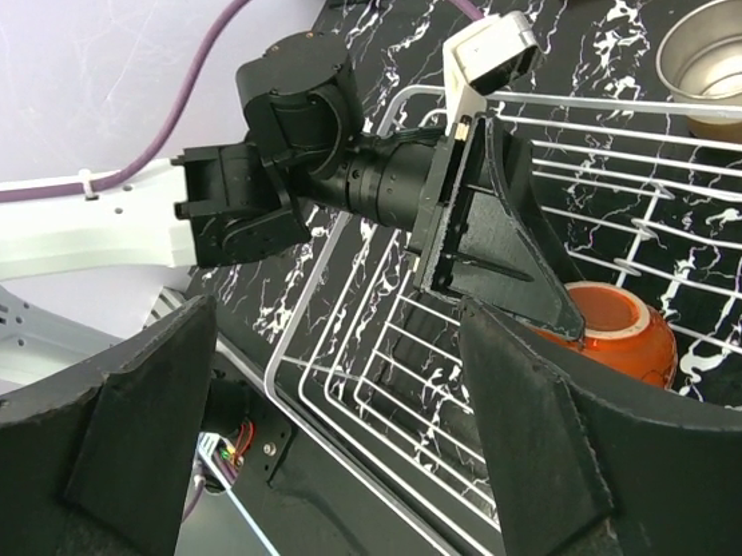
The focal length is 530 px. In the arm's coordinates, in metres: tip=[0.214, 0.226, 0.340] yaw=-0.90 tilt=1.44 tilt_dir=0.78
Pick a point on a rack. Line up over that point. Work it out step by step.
Rack: at (653, 207)
Where the gripper would land: (642, 445)
Gap right in the picture ≈ 0.057 m
Gap up in the picture ≈ 0.170 m
Picture right, in the arm's axes = (cos(yaw), sin(yaw)) = (cos(-0.90), sin(-0.90)) = (0.622, -0.783)
Picture up, in the arm's axes = (-sin(yaw), cos(yaw)) = (0.783, 0.622)
Move = gap right · picture right + gap up · picture up = 0.057 · (0.622, -0.783) + 0.170 · (0.783, 0.622) = (0.169, 0.061) m
Goal = tip + move = (0.214, 0.226) + (0.169, 0.061) = (0.383, 0.287) m
Distance to move = √(0.169² + 0.061²) = 0.180 m
Lined up already (within 0.02 m)? 0.180 ≥ 0.02, so no
